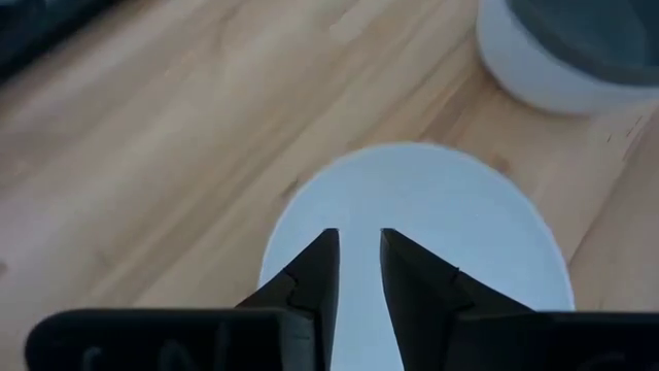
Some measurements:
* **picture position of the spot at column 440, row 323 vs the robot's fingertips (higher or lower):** Lower.
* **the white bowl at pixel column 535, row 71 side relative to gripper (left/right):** Right.
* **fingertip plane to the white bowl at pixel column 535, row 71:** 15.3 cm.
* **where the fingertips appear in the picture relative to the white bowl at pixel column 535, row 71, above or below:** Below.
